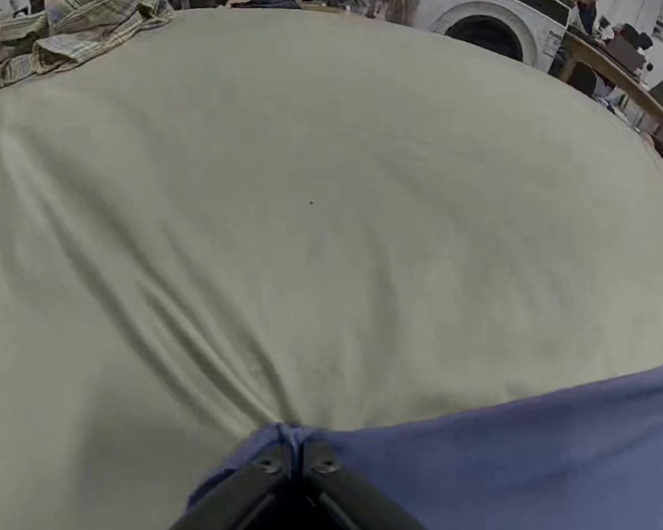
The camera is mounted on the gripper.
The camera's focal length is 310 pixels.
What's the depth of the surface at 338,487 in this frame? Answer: ~69 millimetres
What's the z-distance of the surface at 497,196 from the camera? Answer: ~178 millimetres
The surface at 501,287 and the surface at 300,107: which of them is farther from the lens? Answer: the surface at 300,107
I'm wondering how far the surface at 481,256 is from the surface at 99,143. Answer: ~233 millimetres
